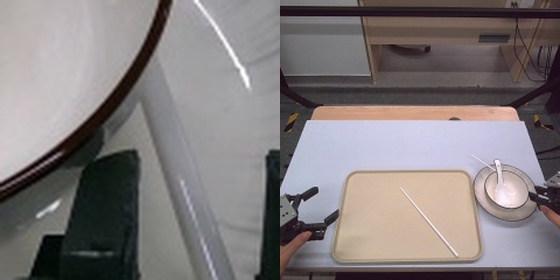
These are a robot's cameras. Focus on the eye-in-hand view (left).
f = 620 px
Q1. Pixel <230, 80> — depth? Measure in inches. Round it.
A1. About 7 in

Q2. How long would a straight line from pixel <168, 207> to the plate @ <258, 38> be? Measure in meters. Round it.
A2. About 0.06 m

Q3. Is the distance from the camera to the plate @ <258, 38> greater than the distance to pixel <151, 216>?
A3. Yes

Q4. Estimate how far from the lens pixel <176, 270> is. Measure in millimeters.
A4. About 142 mm

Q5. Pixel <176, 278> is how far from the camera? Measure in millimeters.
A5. About 141 mm

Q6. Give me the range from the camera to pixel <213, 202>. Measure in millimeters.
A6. About 151 mm

